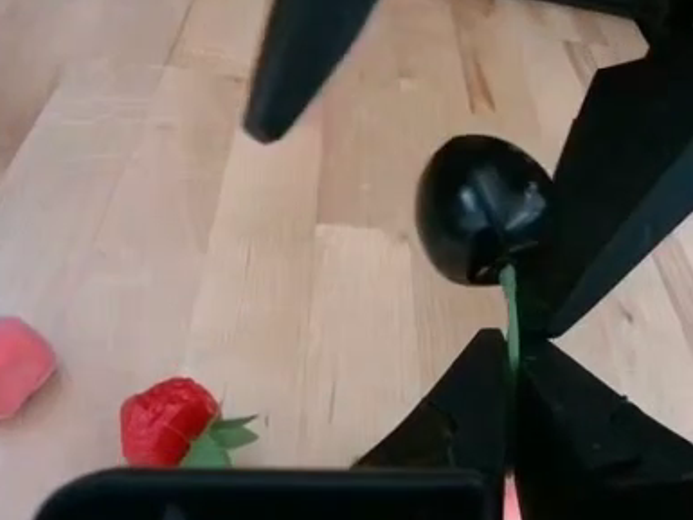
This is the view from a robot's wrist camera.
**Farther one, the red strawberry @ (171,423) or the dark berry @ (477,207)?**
the red strawberry

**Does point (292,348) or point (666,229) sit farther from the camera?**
point (292,348)

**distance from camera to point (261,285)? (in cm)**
26.8 cm

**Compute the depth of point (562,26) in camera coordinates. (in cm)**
48.0 cm

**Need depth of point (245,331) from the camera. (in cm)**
25.1 cm

